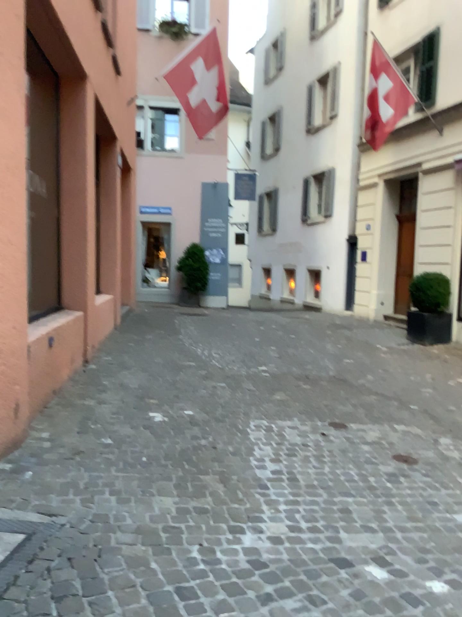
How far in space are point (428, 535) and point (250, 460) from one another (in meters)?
1.25

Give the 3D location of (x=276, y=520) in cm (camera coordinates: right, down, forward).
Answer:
(25, 117, 273)

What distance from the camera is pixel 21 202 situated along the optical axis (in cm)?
322

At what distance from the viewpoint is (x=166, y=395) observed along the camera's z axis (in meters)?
4.99

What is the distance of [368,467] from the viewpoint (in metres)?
3.67

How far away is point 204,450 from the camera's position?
366 centimetres

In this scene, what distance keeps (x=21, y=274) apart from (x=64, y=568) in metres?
1.83

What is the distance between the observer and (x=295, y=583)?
7.13ft

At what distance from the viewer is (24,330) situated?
332 centimetres

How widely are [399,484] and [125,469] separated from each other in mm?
1822

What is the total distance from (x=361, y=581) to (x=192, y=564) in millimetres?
750

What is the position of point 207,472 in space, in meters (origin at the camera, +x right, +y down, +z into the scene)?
(-0.15, 1.10, 3.28)

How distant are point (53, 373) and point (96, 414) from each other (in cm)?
60

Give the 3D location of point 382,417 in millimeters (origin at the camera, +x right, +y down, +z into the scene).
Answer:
(1488, 1122, 4965)

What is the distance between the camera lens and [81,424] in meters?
3.94

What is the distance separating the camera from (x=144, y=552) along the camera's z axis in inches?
89.4

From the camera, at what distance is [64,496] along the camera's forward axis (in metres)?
2.73
